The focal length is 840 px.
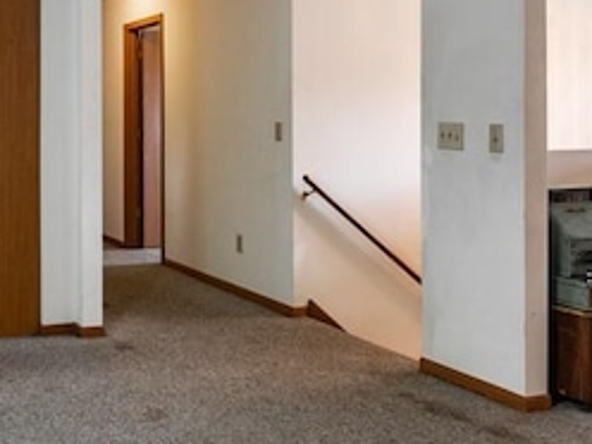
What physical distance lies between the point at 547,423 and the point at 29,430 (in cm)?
207

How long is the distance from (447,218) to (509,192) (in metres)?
0.39

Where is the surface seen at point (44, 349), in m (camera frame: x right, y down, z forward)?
(-1.31, 0.68, 4.35)

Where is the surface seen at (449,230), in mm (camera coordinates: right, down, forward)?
(685, 23, 4188)

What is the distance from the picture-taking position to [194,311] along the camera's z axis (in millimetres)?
5389

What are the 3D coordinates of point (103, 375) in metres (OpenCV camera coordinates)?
(-0.91, 0.73, 3.98)

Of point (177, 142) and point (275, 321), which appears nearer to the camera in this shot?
point (275, 321)

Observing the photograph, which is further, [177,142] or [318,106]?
[177,142]

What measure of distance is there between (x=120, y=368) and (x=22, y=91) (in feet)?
5.24

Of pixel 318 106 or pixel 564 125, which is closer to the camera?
pixel 318 106

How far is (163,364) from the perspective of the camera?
4.23 m

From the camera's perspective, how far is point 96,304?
468 cm

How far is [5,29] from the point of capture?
14.2 feet

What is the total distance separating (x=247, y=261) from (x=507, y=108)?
244 cm

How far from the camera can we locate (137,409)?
357 cm

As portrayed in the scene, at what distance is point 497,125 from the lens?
3.87 metres

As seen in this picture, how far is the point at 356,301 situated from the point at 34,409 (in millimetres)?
2649

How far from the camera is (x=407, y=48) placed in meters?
5.67

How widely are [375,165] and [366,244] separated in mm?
509

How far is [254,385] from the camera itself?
13.1 feet

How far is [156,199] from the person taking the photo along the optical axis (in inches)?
306

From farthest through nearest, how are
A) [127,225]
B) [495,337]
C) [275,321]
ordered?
[127,225] → [275,321] → [495,337]

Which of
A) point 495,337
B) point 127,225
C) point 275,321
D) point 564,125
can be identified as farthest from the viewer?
point 127,225
